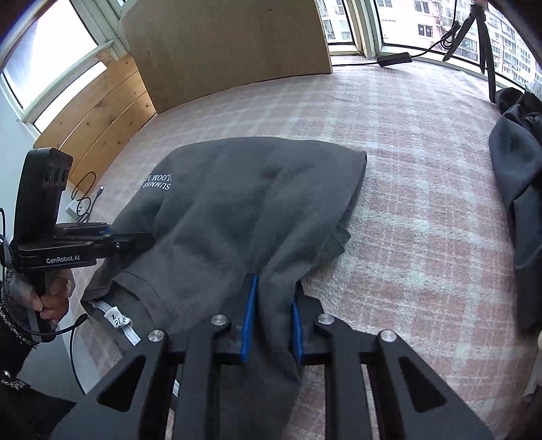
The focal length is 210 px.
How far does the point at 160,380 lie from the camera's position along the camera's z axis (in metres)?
0.048

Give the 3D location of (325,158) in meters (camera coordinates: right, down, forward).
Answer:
(0.041, -0.050, 0.150)

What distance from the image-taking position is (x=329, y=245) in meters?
0.127

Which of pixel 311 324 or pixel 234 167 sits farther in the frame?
pixel 234 167

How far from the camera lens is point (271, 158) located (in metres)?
0.162

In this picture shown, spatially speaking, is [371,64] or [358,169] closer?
[358,169]

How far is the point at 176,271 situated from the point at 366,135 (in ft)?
0.720

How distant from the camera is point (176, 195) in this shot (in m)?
0.177

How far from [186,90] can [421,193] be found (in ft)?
1.900

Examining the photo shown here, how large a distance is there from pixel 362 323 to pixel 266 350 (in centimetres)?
5.9

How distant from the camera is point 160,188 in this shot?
0.184 metres

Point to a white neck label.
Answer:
[118,320]

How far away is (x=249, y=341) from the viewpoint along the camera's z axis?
0.240 ft

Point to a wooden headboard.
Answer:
(223,44)

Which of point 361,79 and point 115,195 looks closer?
point 361,79

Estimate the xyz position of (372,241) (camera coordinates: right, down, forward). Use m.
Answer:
(0.070, 0.012, 0.132)

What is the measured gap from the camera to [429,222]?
12.3 centimetres

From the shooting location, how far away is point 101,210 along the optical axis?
34.7 cm

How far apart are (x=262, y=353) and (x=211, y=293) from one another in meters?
0.054
